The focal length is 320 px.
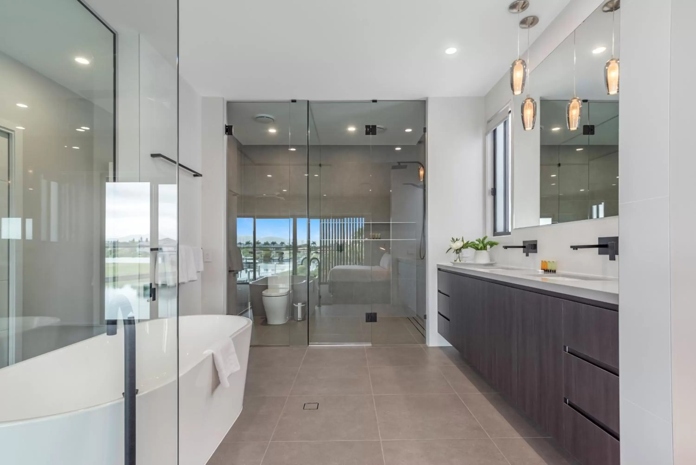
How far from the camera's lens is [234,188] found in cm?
367

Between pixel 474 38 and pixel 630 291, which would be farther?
pixel 474 38

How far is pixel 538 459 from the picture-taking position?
163 cm

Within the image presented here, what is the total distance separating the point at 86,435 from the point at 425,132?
3.57 meters

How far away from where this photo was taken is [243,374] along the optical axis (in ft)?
6.83

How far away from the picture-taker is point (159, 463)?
1161 millimetres

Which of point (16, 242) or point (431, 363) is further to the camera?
point (431, 363)

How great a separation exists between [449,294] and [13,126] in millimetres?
3128

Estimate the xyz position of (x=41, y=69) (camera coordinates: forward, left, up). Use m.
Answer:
(1.51, 1.45, 0.77)

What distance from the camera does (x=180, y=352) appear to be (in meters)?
2.27

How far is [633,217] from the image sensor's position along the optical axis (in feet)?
3.51

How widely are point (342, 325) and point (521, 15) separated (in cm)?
324

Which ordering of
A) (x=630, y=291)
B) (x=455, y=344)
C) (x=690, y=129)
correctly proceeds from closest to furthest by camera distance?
(x=690, y=129)
(x=630, y=291)
(x=455, y=344)

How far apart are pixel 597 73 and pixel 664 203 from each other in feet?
4.65

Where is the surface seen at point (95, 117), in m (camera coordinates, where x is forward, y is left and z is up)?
(1.66, 1.31, 0.60)

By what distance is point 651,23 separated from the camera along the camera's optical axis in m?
1.01

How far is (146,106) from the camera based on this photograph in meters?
1.04

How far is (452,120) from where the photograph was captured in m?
3.55

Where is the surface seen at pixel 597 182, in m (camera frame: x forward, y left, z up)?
(1.91, -1.50, 0.30)

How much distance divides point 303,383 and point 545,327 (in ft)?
6.00

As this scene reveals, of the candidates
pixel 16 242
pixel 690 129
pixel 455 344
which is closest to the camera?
pixel 690 129

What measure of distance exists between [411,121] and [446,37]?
1.24 metres

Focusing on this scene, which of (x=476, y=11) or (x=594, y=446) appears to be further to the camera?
(x=476, y=11)
